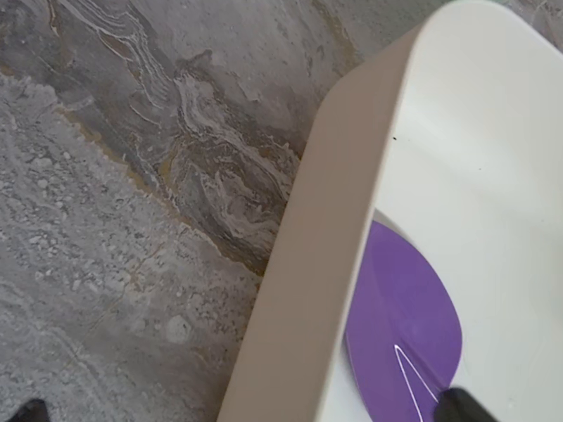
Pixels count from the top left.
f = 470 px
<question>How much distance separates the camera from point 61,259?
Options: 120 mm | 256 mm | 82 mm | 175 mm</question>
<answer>175 mm</answer>
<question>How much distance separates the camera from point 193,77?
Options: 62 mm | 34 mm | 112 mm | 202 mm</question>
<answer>202 mm</answer>
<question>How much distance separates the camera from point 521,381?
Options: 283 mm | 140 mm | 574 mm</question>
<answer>283 mm</answer>
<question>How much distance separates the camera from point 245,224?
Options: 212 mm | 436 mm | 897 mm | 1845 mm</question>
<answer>212 mm</answer>
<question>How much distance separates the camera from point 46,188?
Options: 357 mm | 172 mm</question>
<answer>172 mm</answer>
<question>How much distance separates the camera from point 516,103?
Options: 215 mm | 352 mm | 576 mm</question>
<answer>215 mm</answer>
